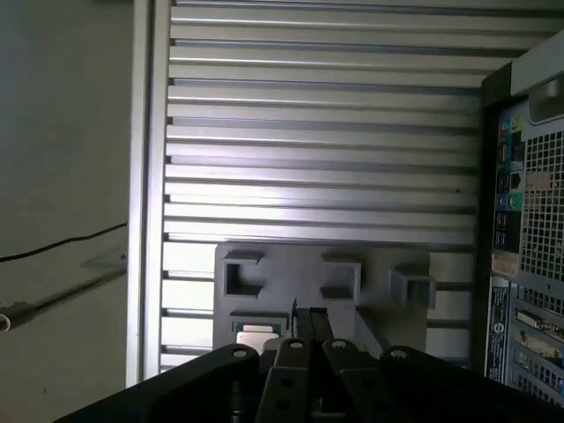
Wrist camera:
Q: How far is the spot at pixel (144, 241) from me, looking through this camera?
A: 36.4 centimetres
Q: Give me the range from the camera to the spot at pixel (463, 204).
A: 35.3 centimetres
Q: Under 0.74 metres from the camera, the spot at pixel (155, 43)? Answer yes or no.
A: yes
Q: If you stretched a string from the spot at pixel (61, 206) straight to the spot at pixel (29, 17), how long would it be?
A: 65.5 centimetres
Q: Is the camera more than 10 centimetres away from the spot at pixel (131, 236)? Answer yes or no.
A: yes
